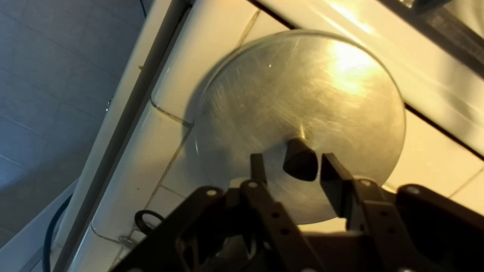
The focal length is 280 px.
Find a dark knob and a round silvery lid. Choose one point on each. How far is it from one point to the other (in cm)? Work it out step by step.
Dark knob: at (300, 166), depth ≈ 18.2 cm
Round silvery lid: at (301, 86), depth ≈ 18.9 cm
Offset across the image ≈ 5.4 cm
Depth offset = 18.9 − 18.2 = 0.7 cm
Straight-line distance = √(offset across the image² + depth offset²) = √(5.4² + 0.7²) = 5.4 cm
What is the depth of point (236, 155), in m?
0.213
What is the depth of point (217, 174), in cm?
22.3
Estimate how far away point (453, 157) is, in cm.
23.0
